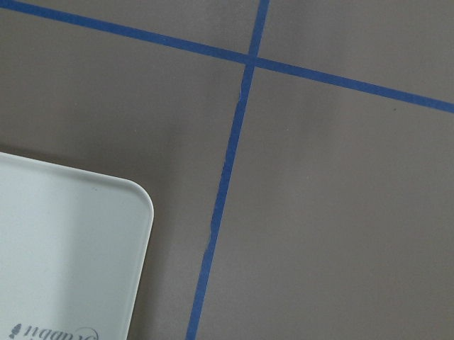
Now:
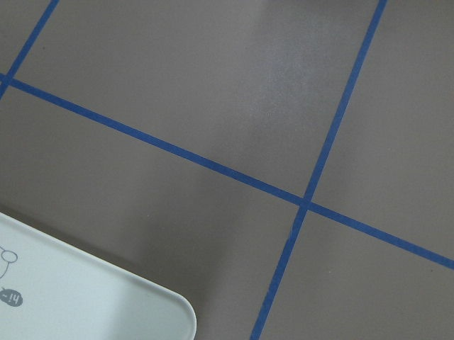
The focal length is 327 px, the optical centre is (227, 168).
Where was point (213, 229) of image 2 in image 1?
[154, 106]
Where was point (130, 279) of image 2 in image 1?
[74, 175]
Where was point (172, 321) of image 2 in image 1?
[128, 209]
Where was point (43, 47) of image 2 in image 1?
out of view
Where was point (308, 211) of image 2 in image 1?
[255, 68]
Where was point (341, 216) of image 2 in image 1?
[292, 67]
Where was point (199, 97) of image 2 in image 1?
out of view
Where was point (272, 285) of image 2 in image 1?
[228, 154]
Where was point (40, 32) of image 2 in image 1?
out of view
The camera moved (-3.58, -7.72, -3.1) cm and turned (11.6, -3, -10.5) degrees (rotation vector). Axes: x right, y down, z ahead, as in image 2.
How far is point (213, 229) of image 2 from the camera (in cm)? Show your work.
In image 1: (154, 106)
Lens distortion: small
With the camera's turn undone = (154, 106) rotated by (-11.6, 3, 10.5) degrees = (179, 163)
Disparity in y = 163 - 229 = -66 px
Pixels from centre = 163 - 168 = -5 px
Depth = (focal length * move down - pixels from centre * move ahead) / disparity = (327 * (-7.72) - (-5) * (-3.1)) / (-66) = (-2524.44 - 15.5) / (-66) = -2539.94 / (-66) = 38.5 cm
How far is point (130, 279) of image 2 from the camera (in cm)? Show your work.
In image 1: (74, 175)
Lens distortion: small
With the camera's turn undone = (74, 175) rotated by (-11.6, 3, 10.5) degrees = (87, 214)
Disparity in y = 214 - 279 = -65 px
Pixels from centre = 214 - 168 = 46 px
Depth = (focal length * move down - pixels from centre * move ahead) / disparity = (327 * (-7.72) - 46 * (-3.1)) / (-65) = (-2524.44 - (-142.6)) / (-65) = -2381.84 / (-65) = 36.6 cm
